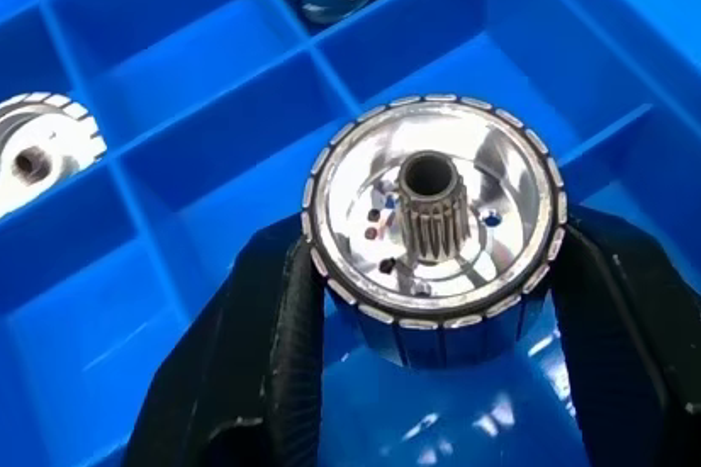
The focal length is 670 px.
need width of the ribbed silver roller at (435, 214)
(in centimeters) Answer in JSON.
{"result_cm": 3.8}
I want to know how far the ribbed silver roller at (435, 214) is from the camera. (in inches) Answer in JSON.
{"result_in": 3.6}
